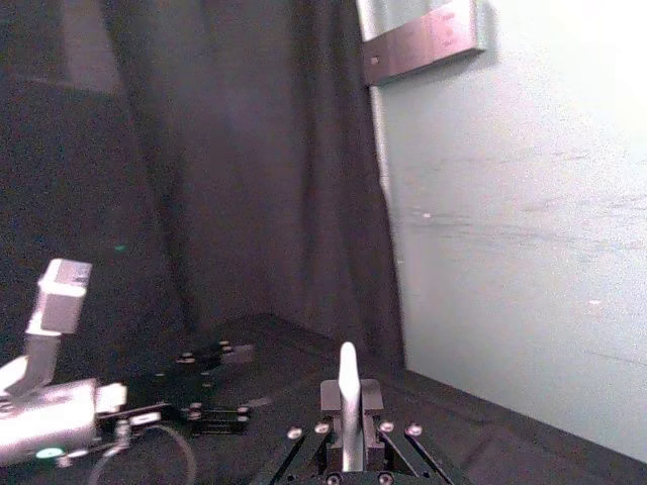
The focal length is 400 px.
1. For this image, determine the depth of the spot at [39, 42].
0.65 meters
2. What distance separates the spot at [547, 470] from the camera?
0.38 meters
3. Which is more close to camera, the spot at [134, 426] or the spot at [61, 207]?
The spot at [134, 426]
4. Report the point-to-point distance between the spot at [423, 66] and the spot at [134, 426].
0.75 meters
